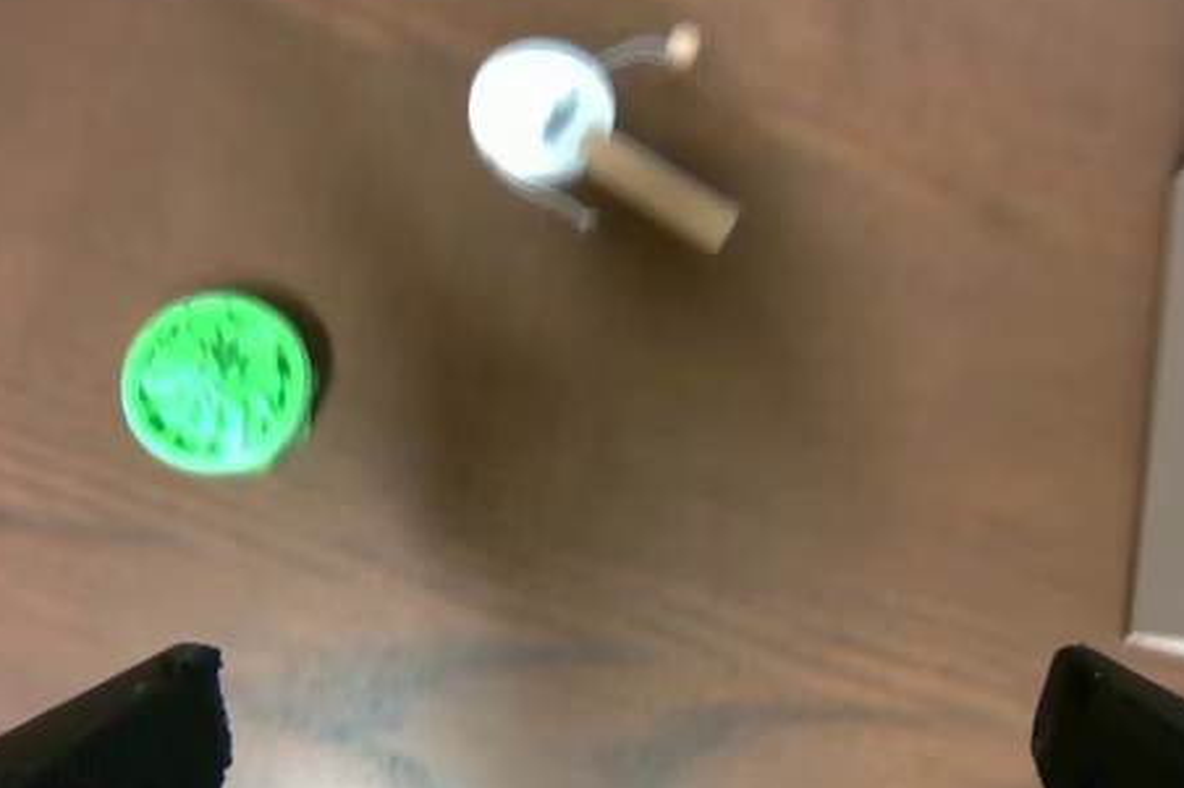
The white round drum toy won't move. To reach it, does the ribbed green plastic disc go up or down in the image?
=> up
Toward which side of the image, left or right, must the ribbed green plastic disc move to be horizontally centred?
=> right
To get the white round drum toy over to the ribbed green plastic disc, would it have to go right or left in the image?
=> left
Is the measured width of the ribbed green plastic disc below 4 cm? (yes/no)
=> no
